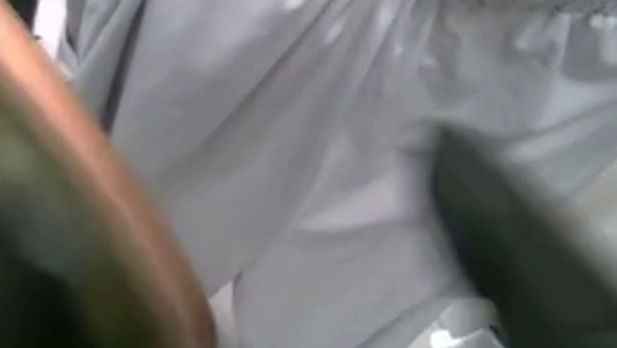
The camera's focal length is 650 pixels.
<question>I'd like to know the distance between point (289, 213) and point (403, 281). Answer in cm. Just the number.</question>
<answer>19.6</answer>
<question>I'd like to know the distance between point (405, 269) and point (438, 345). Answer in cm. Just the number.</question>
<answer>86.4</answer>
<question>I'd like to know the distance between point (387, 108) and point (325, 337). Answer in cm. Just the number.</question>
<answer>41.0</answer>
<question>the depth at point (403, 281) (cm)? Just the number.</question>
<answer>68.1</answer>
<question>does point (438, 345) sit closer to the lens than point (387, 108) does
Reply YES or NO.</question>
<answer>NO</answer>
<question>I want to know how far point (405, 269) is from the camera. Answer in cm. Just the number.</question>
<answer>67.2</answer>
